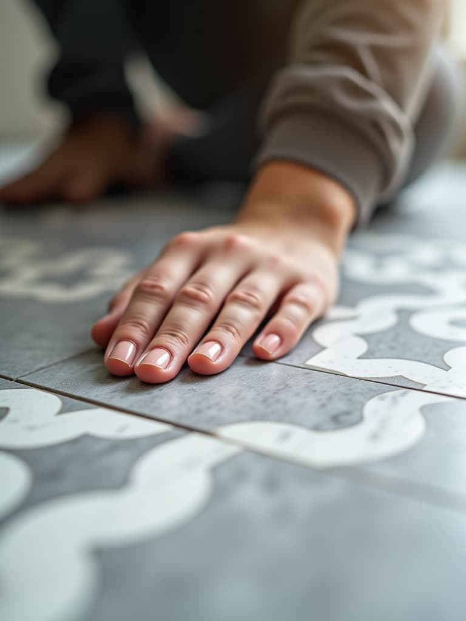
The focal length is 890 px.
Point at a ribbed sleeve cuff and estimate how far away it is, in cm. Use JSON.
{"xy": [327, 154], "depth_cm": 59.3}
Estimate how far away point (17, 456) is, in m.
0.39
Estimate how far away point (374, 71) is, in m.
0.61
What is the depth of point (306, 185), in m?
0.58
